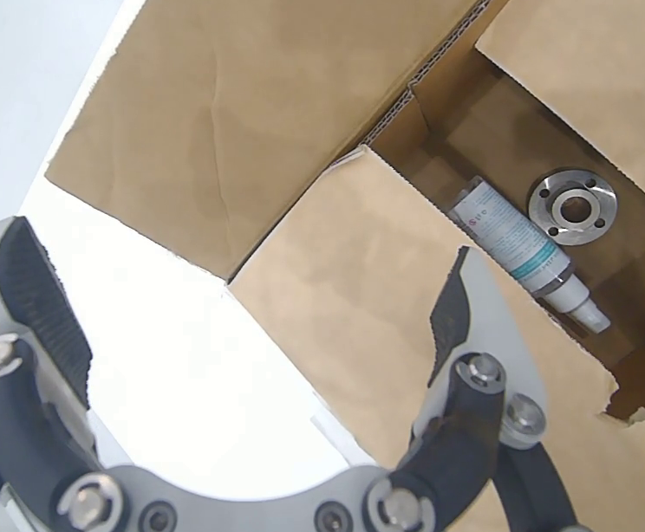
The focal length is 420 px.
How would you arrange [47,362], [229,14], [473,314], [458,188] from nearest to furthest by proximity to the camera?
[47,362]
[473,314]
[229,14]
[458,188]

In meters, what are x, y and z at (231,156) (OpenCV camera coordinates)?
(-0.049, -0.060, 0.219)

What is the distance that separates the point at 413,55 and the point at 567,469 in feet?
0.685

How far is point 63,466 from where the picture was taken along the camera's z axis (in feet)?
0.200

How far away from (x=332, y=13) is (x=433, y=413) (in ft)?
0.597

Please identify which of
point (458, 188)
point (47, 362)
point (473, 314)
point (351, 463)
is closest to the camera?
point (47, 362)

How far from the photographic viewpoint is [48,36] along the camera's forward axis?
119.1 cm

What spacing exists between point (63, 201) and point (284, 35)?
1.432 feet

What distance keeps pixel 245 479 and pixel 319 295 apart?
330 millimetres

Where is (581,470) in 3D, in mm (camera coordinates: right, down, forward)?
(118, 94, 212)

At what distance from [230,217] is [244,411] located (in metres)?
0.289

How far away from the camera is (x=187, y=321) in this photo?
0.460 meters

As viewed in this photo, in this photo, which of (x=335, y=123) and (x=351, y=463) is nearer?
(x=335, y=123)

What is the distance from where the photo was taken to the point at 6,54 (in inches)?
49.17

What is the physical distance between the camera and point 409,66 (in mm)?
206

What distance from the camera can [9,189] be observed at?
1321mm

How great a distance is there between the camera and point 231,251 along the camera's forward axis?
0.247m

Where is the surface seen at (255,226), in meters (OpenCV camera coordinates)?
(-0.039, -0.023, 0.240)

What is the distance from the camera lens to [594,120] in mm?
213

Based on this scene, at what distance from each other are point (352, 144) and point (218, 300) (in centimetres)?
27.4

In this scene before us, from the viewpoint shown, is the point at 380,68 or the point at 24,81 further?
the point at 24,81

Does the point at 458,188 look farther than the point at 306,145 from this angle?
Yes

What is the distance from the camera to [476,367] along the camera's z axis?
9.1 centimetres
